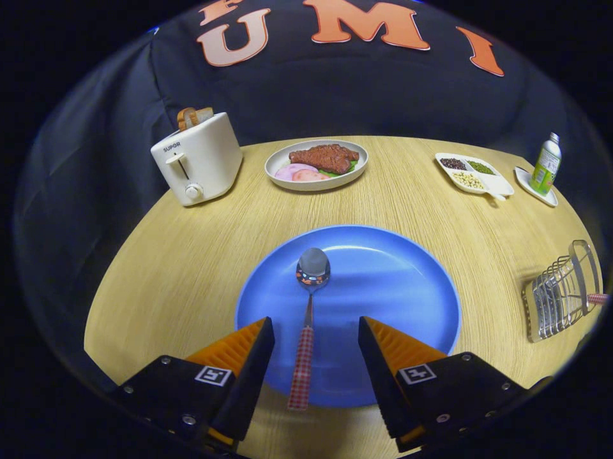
<question>From where this photo was taken, how far away is the surface at [198, 169]?</question>
<answer>326 mm</answer>
<question>What's nearer the camera in this picture, the blue plate at [401, 287] or the white toaster at [196, 159]?</question>
<answer>the blue plate</answer>
<question>What distance is there between the white toaster at [196, 159] and the spoon at [309, 299]?</question>
<answer>317 mm</answer>
<question>What's the spatial distance between the surface at [195, 161] and the blue plate at [401, 287]?</question>
<answer>376 mm</answer>
